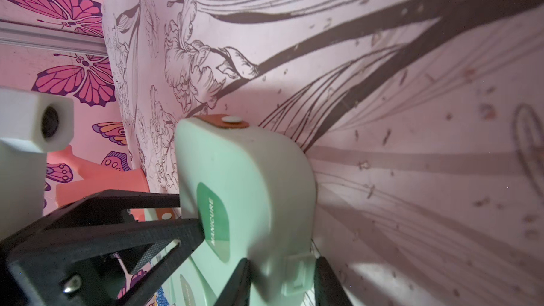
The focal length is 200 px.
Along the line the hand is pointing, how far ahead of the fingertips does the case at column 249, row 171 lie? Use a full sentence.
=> The forward distance from the fingertips along the tool axis to the case at column 249, row 171 is 0.9 centimeters.
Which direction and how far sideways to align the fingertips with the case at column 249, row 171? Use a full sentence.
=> For the fingers to line up with the case at column 249, row 171, the hand should shift 1.5 centimeters to the left.
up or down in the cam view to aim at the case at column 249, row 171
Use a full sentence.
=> For the jaws to point directly at the case at column 249, row 171, the camera frame direction is up.
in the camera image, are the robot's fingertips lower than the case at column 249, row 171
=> Yes.
